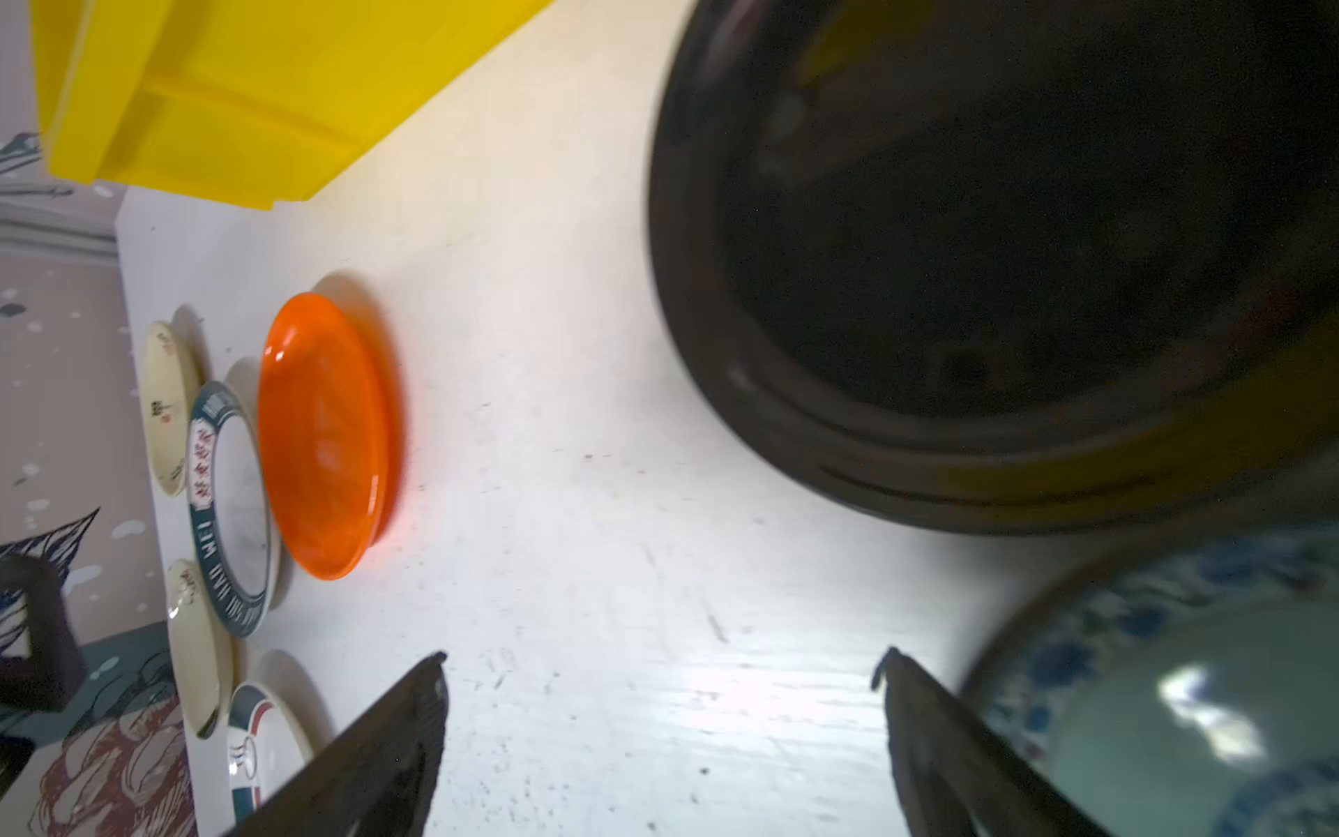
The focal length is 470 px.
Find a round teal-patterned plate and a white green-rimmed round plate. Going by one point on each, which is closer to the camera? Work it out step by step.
Round teal-patterned plate: pixel (1160, 684), depth ≈ 9.6 cm
White green-rimmed round plate: pixel (234, 533), depth ≈ 38.3 cm
Comparison: 9.6 < 38.3
Answer: round teal-patterned plate
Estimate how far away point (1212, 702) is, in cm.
9.2
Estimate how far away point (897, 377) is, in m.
0.12
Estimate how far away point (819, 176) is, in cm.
12.5
